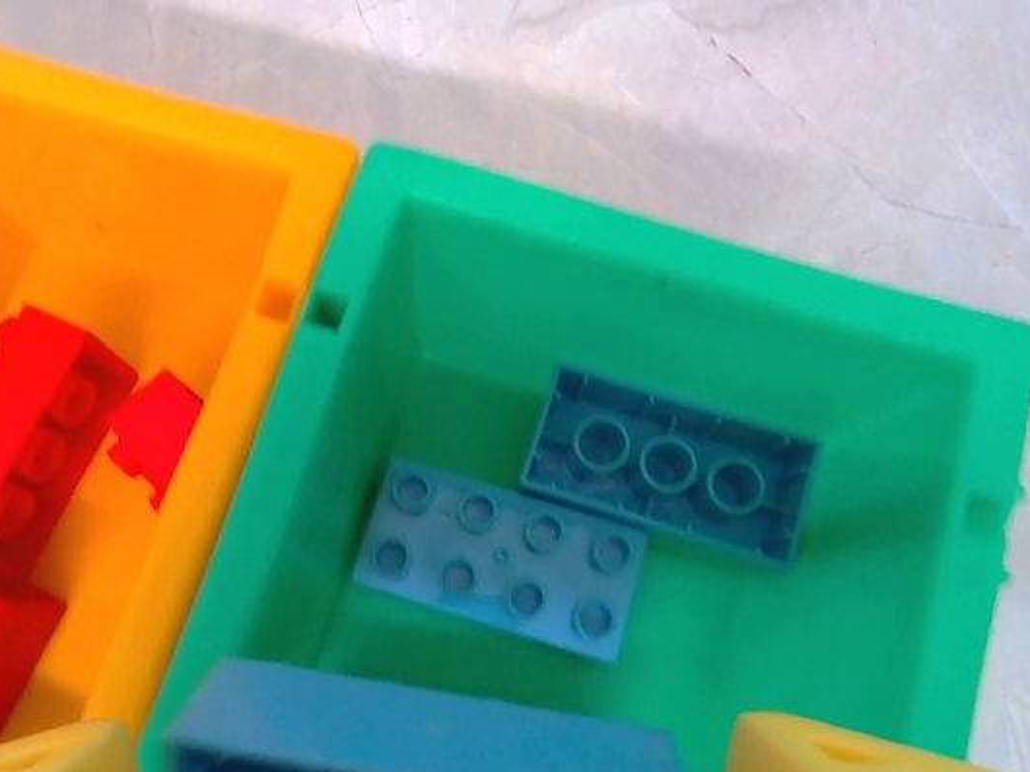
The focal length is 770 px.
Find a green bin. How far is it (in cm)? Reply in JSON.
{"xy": [446, 273], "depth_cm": 15.6}
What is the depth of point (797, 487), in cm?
17.2
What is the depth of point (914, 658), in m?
0.118
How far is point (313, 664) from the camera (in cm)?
18.7
